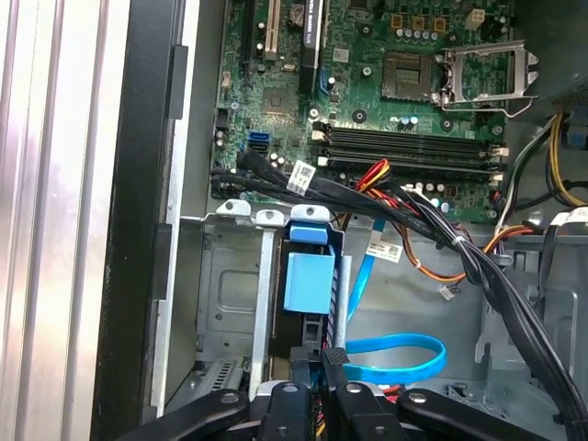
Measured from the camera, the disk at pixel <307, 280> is 16 cm away.
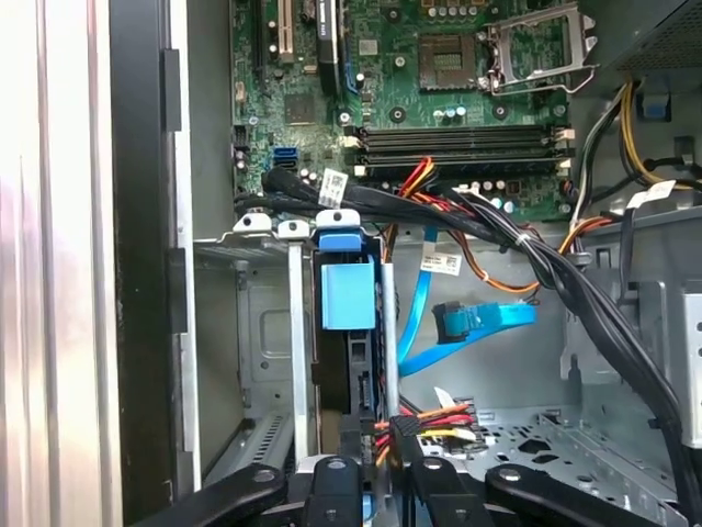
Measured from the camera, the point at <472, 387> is 33 cm away.
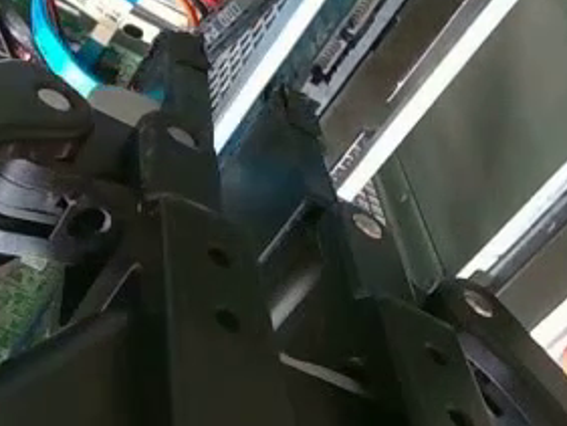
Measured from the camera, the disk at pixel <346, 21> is 21 cm away.
